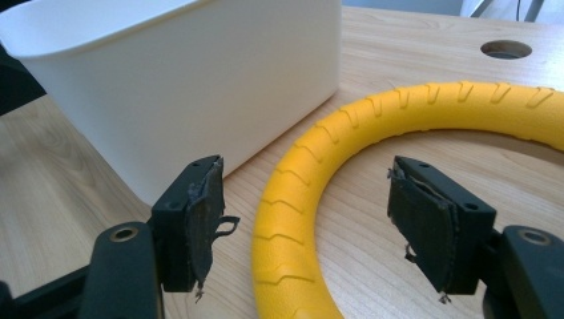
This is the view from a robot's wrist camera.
**I need to know which is nearer the camera, the bin at pixel (200, 100) or the point at (103, 112).
A. the bin at pixel (200, 100)
B. the point at (103, 112)**
B

**I need to know which is nearer the camera, the point at (442, 278) or the point at (173, 118).
A. the point at (442, 278)
B. the point at (173, 118)**
A

**I need to know which is nearer the camera, the point at (39, 142) or the point at (276, 213).
A. the point at (39, 142)
B. the point at (276, 213)**
B

**I need to know which is nearer the camera, the point at (325, 194) or the point at (504, 69).
A. the point at (325, 194)
B. the point at (504, 69)**
A

**how far is it the bin at pixel (200, 100) to the point at (504, 69)
A. 19 centimeters
B. 33 centimeters**
B

**Measure the straight-line distance from the point at (173, 118) to the point at (442, 278).
A. 18 centimeters
B. 70 centimeters
C. 35 centimeters
D. 140 centimeters**
A

